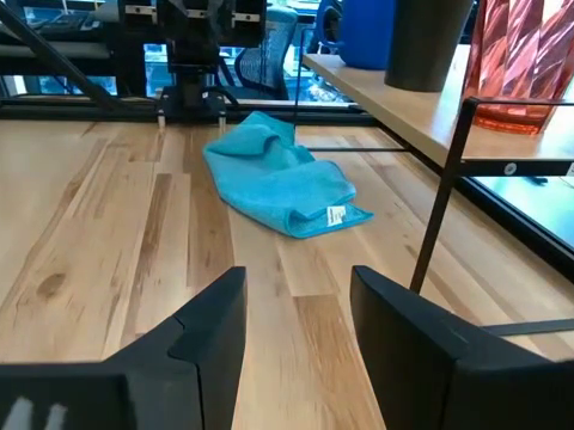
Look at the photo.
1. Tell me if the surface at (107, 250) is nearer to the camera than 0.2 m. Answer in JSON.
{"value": false}
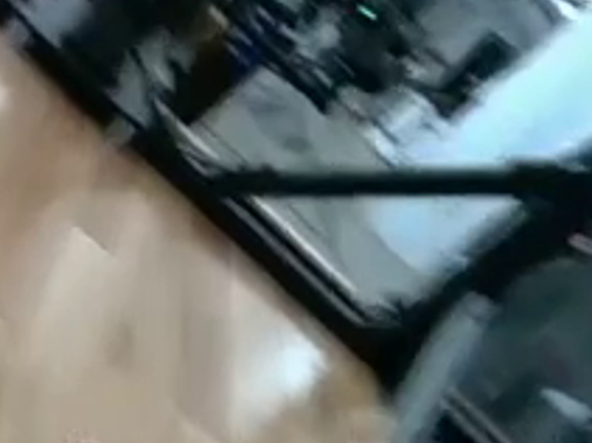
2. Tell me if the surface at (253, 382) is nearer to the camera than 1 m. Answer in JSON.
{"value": true}
